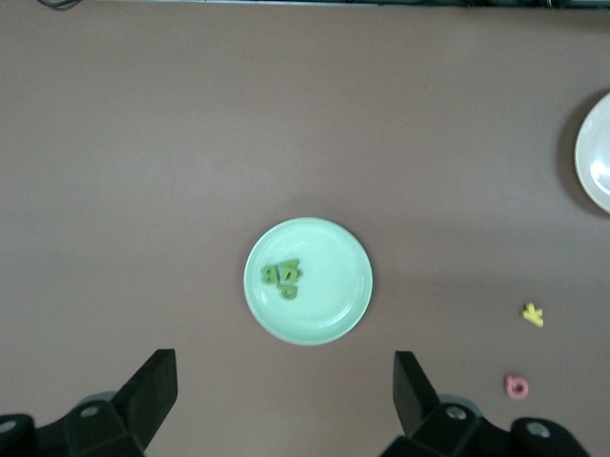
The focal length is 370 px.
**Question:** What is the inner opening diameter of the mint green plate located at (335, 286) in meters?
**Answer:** Roughly 0.19 meters

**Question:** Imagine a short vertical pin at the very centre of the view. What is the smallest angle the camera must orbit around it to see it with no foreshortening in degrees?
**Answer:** Roughly 84 degrees

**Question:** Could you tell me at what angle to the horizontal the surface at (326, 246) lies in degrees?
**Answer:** Roughly 4 degrees

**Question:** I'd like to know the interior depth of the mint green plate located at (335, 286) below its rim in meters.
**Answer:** Roughly 0.02 meters

